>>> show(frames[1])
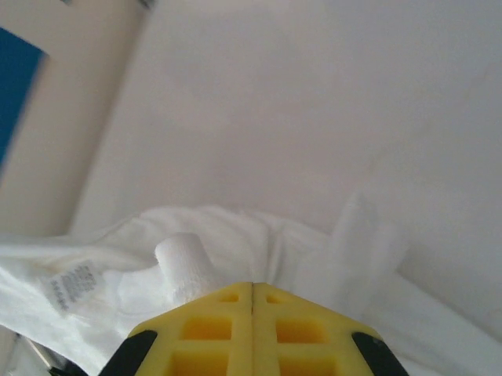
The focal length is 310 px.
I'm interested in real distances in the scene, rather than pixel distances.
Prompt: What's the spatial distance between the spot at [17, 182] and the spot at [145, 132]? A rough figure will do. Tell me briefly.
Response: Just about 275 millimetres.

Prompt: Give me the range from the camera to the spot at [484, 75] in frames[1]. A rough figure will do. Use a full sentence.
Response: The camera is 284 millimetres from the spot at [484, 75] in frames[1].

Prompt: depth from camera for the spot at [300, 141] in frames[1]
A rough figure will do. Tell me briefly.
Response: 377 millimetres from the camera.

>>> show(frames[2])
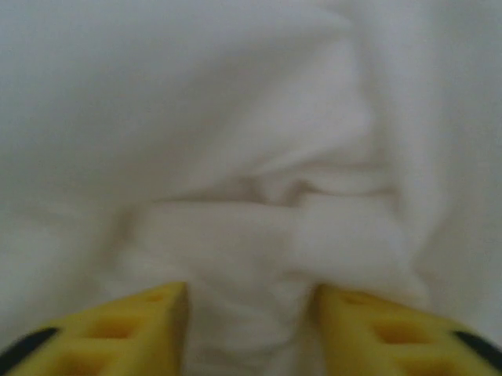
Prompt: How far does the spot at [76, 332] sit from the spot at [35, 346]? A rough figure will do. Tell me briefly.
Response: About 7 millimetres apart.

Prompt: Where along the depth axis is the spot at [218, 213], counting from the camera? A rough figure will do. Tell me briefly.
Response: Maybe 107 millimetres.

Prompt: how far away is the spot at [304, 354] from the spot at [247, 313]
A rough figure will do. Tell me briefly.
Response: Looks like 23 millimetres.

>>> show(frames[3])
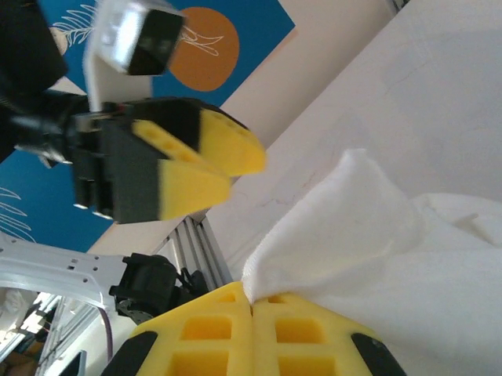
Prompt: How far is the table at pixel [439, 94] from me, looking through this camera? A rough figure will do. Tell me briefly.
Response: About 436 millimetres.

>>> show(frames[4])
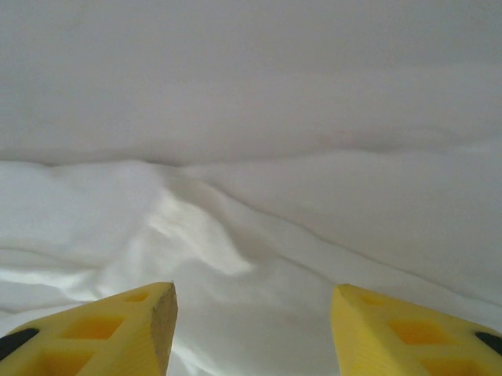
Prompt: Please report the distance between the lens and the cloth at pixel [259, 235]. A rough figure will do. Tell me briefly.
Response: 158 millimetres.

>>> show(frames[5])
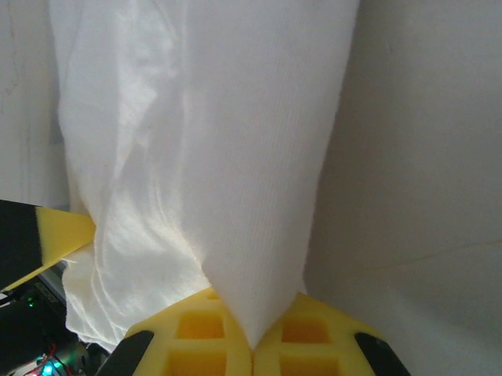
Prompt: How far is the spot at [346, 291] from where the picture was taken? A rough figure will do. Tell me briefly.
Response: Looks like 113 millimetres.

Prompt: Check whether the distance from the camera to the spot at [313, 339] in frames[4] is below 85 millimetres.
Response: Nope.

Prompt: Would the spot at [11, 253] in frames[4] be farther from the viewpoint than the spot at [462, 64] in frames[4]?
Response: Yep.

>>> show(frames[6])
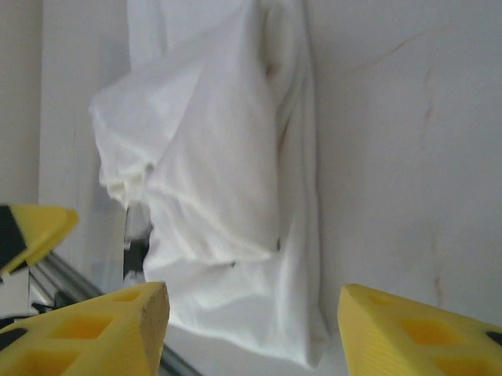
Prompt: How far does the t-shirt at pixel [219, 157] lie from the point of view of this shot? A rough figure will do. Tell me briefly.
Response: About 139 millimetres.

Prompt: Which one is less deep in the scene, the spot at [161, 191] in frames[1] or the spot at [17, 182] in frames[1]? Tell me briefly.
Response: The spot at [161, 191] in frames[1].

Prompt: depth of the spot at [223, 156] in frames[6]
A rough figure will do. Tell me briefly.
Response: About 138 millimetres.

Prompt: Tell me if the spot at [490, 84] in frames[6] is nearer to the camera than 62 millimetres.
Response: Nope.

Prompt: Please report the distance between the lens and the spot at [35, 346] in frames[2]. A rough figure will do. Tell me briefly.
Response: Around 59 millimetres.

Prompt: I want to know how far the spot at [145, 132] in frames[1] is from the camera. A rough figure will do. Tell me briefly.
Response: It's 564 millimetres away.

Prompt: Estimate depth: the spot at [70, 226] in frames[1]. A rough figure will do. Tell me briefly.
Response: That's 633 millimetres.

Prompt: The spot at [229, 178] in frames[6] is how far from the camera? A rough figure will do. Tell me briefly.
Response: I'd estimate 138 millimetres.

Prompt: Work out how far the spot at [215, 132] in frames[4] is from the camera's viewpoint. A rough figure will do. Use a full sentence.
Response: The camera is 162 millimetres from the spot at [215, 132] in frames[4].

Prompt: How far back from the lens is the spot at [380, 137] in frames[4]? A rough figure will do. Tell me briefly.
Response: Around 135 millimetres.

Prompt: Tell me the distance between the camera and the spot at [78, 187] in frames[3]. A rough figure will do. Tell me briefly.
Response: Looks like 188 millimetres.

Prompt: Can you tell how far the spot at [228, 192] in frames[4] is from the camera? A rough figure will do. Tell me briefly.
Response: Roughly 162 millimetres.

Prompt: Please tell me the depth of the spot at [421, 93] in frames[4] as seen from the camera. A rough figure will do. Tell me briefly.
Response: Depth: 128 millimetres.

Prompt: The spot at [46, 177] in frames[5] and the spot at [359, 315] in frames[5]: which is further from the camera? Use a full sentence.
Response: The spot at [46, 177] in frames[5] is the more distant one.

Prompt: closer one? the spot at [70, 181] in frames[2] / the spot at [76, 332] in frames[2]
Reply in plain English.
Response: The spot at [76, 332] in frames[2], by the look of it.

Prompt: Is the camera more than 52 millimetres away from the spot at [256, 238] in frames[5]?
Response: Yep.

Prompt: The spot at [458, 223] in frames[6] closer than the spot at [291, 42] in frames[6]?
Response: Yep.

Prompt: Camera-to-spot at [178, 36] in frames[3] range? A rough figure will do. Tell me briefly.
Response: Around 200 millimetres.

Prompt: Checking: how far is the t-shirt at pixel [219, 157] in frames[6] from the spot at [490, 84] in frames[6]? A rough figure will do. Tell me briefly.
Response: 110 millimetres

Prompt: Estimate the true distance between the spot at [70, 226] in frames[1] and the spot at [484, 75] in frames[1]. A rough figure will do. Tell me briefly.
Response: It's about 710 millimetres.

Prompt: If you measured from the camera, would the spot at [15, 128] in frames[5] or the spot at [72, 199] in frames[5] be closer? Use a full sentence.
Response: The spot at [72, 199] in frames[5] is closer to the camera.

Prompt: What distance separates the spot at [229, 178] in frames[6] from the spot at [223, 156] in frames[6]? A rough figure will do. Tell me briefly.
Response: roughly 10 millimetres

